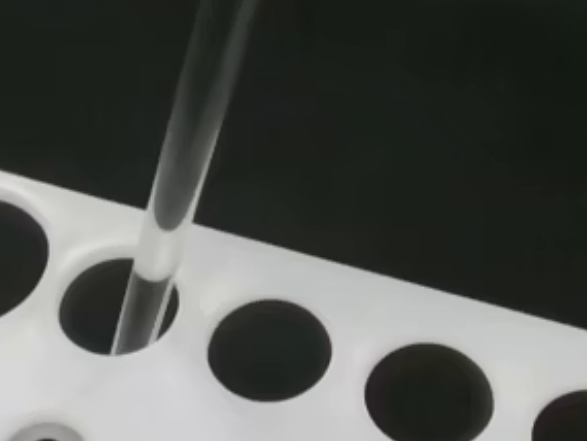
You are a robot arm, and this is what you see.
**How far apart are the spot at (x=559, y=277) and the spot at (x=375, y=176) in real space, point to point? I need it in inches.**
2.2 inches

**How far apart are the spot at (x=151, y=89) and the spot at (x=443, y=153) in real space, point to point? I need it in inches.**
3.4 inches

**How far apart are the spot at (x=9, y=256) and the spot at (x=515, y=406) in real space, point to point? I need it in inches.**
6.6 inches

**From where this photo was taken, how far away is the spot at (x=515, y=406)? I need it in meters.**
Looks like 0.208 meters.

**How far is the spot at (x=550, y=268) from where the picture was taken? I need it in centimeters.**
Maybe 32.8 centimeters.

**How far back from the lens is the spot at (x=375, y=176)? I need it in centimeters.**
That's 34.7 centimeters.

